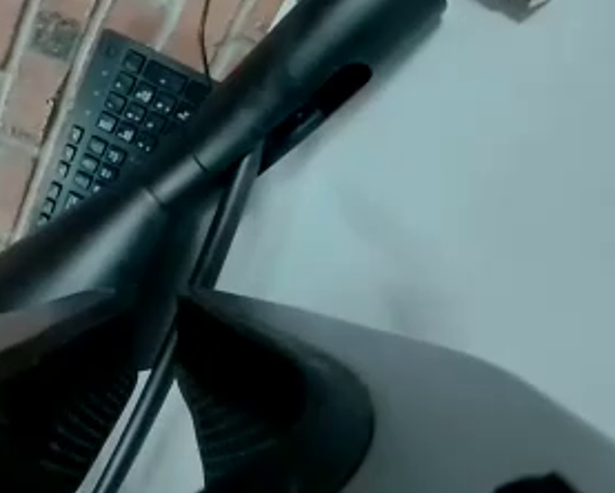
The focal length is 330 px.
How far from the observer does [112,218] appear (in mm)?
140

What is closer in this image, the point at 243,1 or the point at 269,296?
the point at 269,296

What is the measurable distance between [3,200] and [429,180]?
364mm

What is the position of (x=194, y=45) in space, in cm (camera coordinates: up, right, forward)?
(16.6, -8.5, 23.6)

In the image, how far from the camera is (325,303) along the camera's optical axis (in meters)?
0.14

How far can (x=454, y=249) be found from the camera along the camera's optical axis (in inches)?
4.31

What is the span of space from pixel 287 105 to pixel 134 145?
173 mm

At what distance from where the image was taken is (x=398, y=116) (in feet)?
0.43

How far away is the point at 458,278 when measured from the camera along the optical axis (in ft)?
0.35

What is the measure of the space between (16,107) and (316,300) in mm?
287

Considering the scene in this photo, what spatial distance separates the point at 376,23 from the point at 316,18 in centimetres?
2.1

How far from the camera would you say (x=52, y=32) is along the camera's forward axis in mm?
174

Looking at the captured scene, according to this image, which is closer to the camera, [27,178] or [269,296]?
[269,296]

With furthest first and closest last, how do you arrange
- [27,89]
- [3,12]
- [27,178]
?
[27,178] → [27,89] → [3,12]

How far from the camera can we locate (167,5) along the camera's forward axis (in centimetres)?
20.5

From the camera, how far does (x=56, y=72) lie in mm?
197

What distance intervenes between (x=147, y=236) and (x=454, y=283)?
121 mm

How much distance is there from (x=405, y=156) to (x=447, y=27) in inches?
2.06

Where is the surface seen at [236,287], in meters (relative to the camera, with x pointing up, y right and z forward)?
(-0.023, -0.036, 0.184)

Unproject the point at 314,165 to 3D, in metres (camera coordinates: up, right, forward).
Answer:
(0.037, 0.004, 0.163)

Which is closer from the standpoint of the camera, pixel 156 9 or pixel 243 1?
pixel 156 9

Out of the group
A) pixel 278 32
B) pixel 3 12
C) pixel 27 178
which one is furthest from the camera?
pixel 27 178

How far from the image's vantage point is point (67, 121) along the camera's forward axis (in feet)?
0.70
